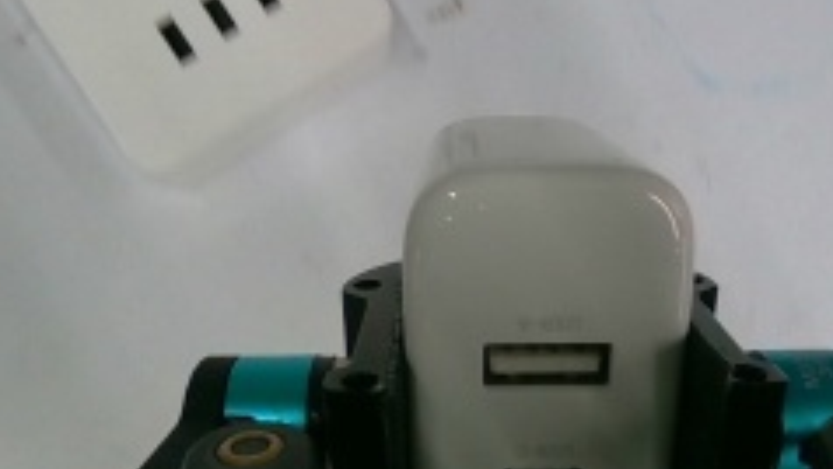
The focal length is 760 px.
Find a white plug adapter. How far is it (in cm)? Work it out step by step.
Position in the image: (547, 257)
Edge pixels: (407, 357), (680, 357)
Span in the image = 680 − 407 = 273 px
True span ≈ 3.2 cm
Depth = focal length × true span ÷ span in the image = 760 × 3.2 ÷ 273 = 8.9 cm
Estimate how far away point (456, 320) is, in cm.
8.8
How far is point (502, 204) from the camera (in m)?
0.084
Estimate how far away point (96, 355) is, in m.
0.241
